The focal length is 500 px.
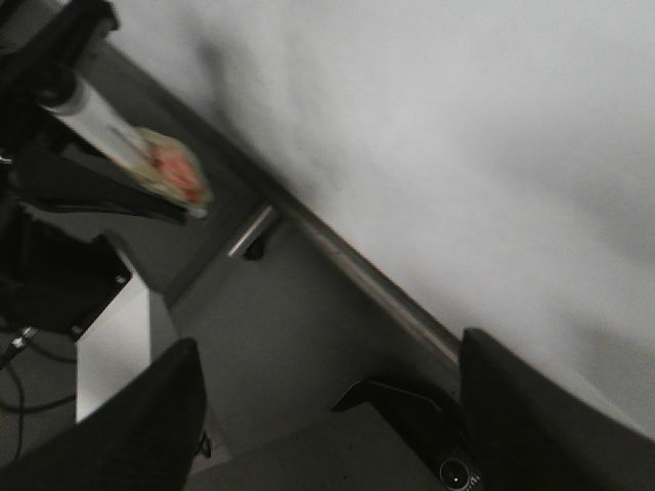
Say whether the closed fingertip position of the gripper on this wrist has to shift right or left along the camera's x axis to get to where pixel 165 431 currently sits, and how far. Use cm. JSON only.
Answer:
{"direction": "left", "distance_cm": 2.9}

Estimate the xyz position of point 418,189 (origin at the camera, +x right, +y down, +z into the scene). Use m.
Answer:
(0.039, -0.020, 0.227)

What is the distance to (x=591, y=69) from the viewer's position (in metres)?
0.15

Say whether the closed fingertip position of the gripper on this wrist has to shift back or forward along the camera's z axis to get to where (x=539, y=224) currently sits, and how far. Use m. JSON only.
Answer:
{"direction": "forward", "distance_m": 0.066}

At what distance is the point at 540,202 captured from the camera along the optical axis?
0.18 metres

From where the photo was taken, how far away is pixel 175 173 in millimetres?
222

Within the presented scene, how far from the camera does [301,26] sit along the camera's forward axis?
250mm

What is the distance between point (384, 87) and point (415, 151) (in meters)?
0.03

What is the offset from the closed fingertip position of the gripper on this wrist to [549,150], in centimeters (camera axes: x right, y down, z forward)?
(7.2, -6.0, 5.2)

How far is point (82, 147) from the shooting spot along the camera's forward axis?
24.6 cm

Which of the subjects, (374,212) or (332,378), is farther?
(332,378)

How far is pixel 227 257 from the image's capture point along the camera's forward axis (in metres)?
1.50

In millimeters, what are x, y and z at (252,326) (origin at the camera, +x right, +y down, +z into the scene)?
(-222, 258, 1403)

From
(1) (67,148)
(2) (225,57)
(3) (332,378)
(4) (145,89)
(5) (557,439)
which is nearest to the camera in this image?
(5) (557,439)

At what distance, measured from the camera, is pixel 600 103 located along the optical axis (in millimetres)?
151

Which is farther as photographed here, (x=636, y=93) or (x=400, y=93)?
(x=400, y=93)

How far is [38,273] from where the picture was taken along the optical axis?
1.463 feet

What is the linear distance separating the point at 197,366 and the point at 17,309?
43.4 centimetres

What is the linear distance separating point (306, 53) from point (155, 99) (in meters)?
0.24

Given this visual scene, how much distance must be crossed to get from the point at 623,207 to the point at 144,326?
0.46 m

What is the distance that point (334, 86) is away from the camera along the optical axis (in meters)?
0.25

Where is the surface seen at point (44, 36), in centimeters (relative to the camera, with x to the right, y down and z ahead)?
(-13.0, -9.0, 22.9)

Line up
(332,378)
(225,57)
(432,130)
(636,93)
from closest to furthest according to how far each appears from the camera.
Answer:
1. (636,93)
2. (432,130)
3. (225,57)
4. (332,378)

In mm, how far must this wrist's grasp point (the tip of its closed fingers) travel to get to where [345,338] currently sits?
1139

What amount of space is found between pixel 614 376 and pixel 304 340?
115.0 cm

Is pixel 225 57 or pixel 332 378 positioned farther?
pixel 332 378
